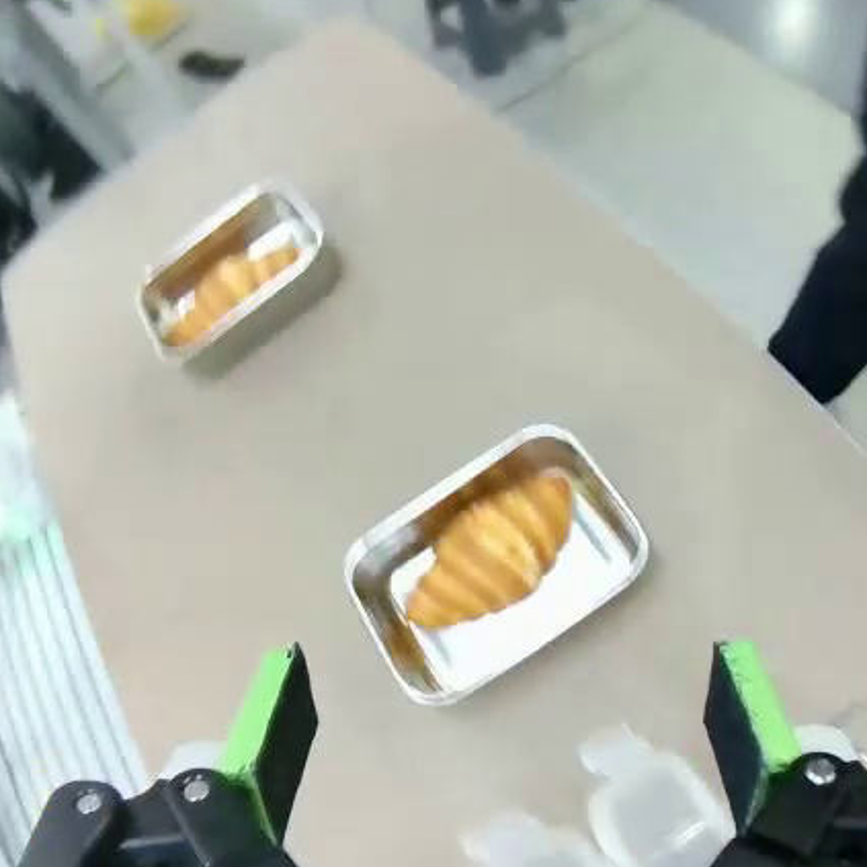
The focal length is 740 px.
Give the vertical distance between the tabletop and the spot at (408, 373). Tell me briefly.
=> Its height is 0 centimetres.
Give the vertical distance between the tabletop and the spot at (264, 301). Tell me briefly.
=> Its height is 4 centimetres.
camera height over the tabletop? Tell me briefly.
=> It's 51 centimetres up.
